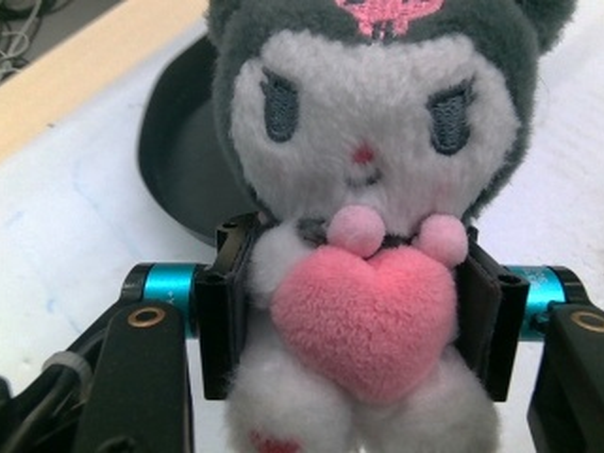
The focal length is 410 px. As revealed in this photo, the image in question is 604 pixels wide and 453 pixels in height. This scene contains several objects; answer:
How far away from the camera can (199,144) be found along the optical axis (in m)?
0.276

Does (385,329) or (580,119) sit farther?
(580,119)

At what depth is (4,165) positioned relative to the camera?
0.285 metres

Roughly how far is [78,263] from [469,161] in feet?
0.847

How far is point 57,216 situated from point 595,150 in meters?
0.352

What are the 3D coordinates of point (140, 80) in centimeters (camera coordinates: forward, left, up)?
(30.4, 12.0, 10.9)

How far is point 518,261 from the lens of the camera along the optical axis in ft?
0.785

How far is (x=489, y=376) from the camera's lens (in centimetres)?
7.1

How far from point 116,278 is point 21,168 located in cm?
11.3

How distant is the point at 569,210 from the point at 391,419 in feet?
0.800

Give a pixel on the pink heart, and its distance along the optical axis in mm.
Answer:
[363,316], 57 mm

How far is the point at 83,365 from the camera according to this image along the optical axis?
6.4 cm

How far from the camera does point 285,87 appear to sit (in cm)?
6.2

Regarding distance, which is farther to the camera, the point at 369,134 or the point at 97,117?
the point at 97,117

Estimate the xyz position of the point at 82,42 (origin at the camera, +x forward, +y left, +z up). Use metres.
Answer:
(0.347, 0.188, 0.157)

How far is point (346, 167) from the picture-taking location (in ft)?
0.209

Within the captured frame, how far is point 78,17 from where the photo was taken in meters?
1.208

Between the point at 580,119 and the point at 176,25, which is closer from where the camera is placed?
the point at 580,119
